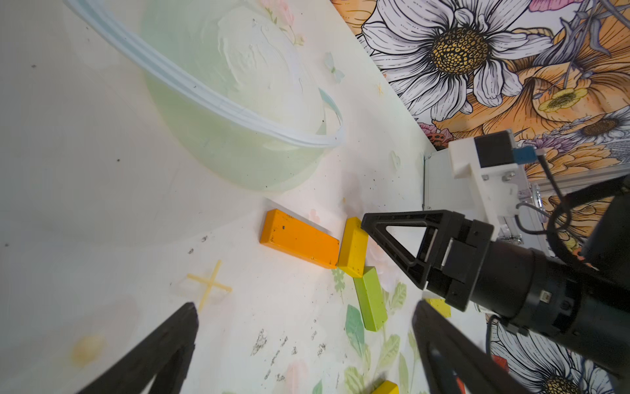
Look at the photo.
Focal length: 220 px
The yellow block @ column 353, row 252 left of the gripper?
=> Nope
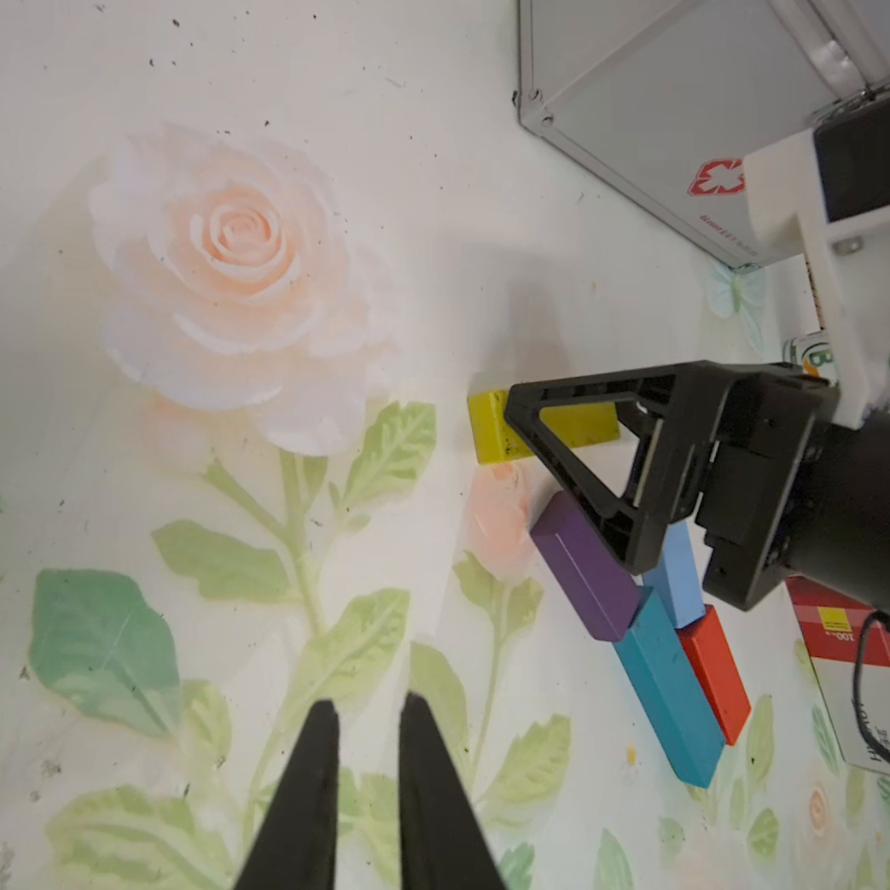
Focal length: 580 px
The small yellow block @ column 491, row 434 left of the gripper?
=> Nope
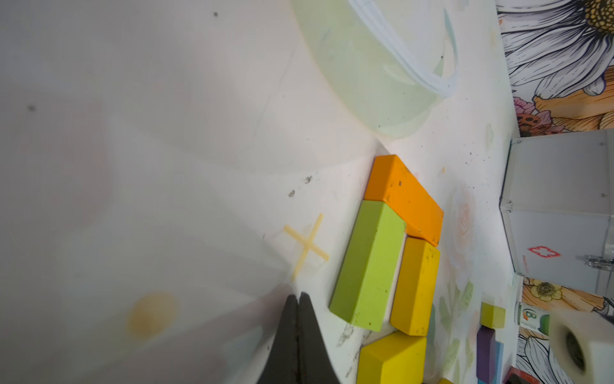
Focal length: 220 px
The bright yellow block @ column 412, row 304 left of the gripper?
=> Nope
